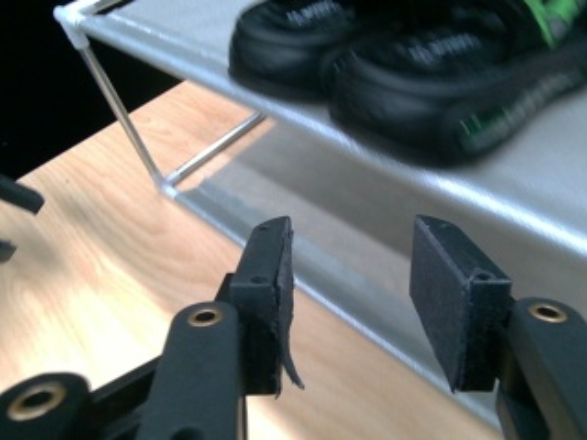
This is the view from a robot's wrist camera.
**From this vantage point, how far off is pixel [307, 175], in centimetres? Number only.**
43.0

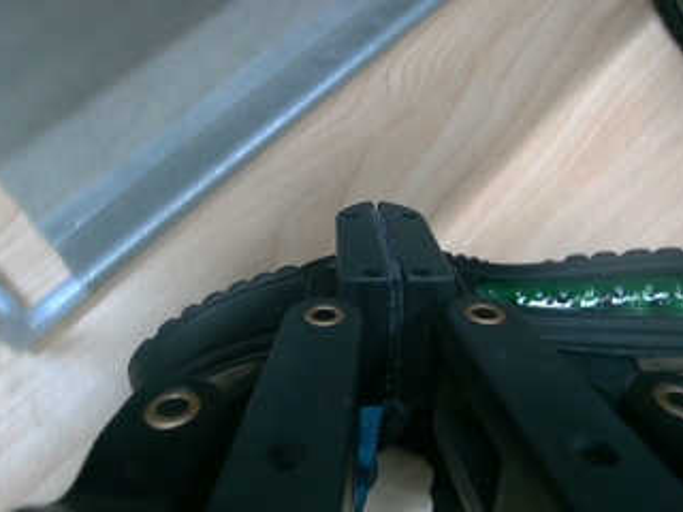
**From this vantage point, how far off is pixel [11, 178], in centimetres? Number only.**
21.3

